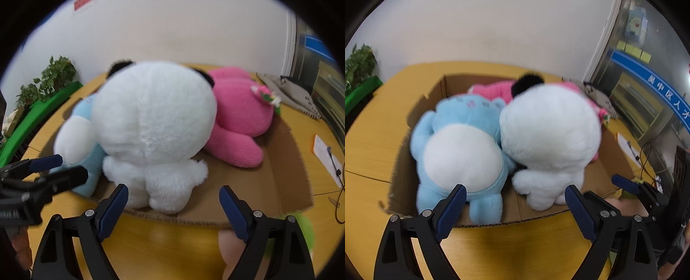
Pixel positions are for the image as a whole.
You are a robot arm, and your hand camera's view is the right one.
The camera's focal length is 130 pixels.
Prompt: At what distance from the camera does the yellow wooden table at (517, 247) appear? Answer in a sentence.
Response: The yellow wooden table at (517, 247) sits 160 millimetres from the camera.

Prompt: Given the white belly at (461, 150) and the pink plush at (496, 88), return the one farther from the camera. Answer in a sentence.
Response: As for the white belly at (461, 150) and the pink plush at (496, 88), the farther away is the pink plush.

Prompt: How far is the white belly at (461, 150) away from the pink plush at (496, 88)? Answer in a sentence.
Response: As the crow flies, the white belly at (461, 150) to the pink plush at (496, 88) is 223 millimetres.

